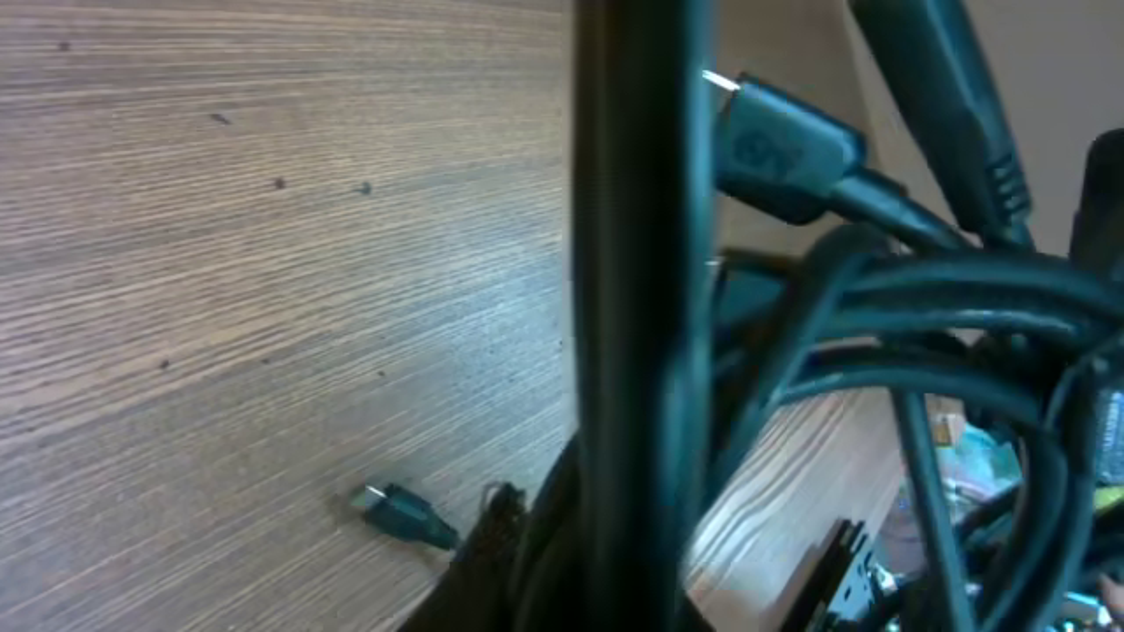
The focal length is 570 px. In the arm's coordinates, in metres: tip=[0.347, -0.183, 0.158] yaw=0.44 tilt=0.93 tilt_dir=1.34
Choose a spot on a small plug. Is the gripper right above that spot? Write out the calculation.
Small plug: pixel (399, 515)
Spot straight below the gripper: (277, 473)
Offset right in the image ≈ 0.053 m
Offset up in the image ≈ -0.019 m
Image right, in the arm's axes = (cos(yaw), sin(yaw)) = (cos(0.44), sin(0.44)) = (0.905, 0.426)
Image up, in the arm's axes = (-sin(yaw), cos(yaw)) = (-0.426, 0.905)
Move = offset right · image right + offset up · image up = 0.053 · (0.905, 0.426) + (-0.019) · (-0.426, 0.905) = (0.056, 0.005) m
Target = tip + move = (0.347, -0.183) + (0.056, 0.005) = (0.403, -0.178) m
Distance to move = √(0.056² + 0.005²) = 0.056 m
Lined up (within 0.02 m)? 0.056 ≥ 0.02, so no
